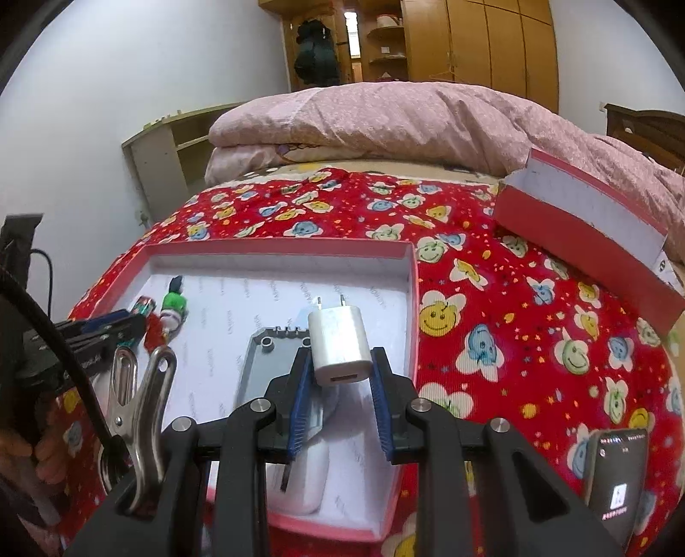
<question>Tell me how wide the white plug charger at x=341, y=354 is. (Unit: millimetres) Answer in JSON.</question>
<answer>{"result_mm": 24}</answer>
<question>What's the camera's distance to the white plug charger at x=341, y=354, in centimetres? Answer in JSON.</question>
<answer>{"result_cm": 10.4}</answer>
